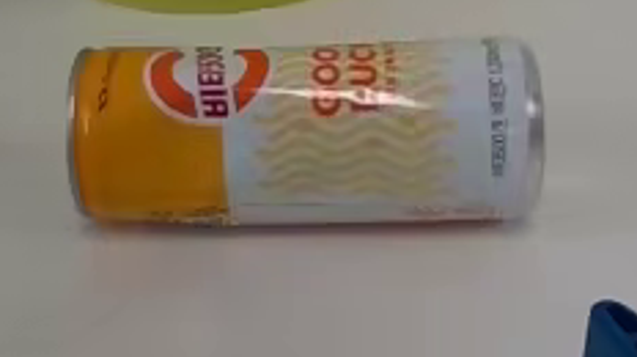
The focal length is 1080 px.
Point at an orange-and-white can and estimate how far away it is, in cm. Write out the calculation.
Position in the image: (306, 127)
Endpoints: (69, 142), (541, 129)
Span in the image = sqrt((541 - 69)**2 + (142 - 129)**2) = 472 px
Physical span ~ 13.1 cm
Distance = focal length * physical span / span in the image = 1080 * 13.1 / 472 = 30.0 cm
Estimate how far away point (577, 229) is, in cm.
31.2
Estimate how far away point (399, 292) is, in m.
0.298
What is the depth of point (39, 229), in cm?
33.7
